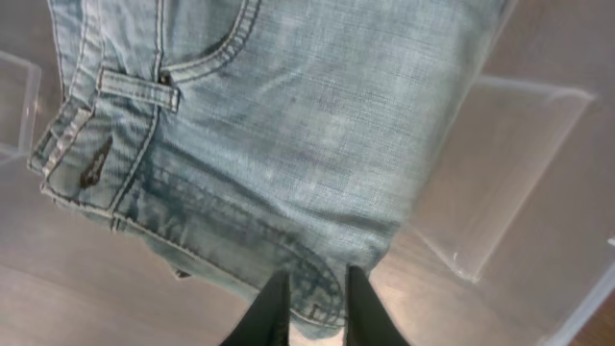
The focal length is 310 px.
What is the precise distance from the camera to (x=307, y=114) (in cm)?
17.5

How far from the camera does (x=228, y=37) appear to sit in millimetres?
169

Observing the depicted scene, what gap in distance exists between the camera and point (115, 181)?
0.563ft

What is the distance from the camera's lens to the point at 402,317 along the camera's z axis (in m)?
0.264

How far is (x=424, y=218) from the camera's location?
0.775 ft

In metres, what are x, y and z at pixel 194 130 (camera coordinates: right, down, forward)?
(-0.064, -0.024, 0.181)

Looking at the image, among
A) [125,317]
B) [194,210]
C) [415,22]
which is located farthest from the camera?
[125,317]

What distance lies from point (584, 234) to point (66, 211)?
40.7 cm

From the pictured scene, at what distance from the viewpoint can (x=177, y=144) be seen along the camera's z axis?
183mm

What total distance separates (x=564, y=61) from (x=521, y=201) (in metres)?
0.098

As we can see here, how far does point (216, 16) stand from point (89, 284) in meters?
0.255

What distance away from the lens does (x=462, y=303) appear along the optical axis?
10.10 inches

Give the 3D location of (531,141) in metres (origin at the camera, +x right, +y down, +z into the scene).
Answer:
(0.158, -0.021, 0.215)

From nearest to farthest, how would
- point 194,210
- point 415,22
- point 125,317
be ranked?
point 415,22 → point 194,210 → point 125,317

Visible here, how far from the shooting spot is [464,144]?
0.218 meters

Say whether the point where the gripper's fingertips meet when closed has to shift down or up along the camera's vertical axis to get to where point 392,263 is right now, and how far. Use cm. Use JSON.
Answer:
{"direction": "down", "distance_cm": 3.9}

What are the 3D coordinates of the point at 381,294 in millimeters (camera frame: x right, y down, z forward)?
(63, 102, 258)

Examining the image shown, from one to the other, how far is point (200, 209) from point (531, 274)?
0.257m

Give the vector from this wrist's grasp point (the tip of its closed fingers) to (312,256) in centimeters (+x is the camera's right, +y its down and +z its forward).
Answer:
(0.5, 1.6, 9.2)

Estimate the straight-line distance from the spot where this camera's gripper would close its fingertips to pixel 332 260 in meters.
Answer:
0.097

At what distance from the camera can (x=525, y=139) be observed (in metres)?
0.215

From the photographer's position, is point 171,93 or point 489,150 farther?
point 489,150

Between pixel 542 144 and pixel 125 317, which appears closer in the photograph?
pixel 542 144

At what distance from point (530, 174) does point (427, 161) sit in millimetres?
100

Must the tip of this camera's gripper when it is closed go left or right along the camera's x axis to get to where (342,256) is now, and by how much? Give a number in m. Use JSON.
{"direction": "right", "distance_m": 0.023}

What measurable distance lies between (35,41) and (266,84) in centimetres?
17.4

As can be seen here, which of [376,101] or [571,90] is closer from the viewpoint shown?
[376,101]
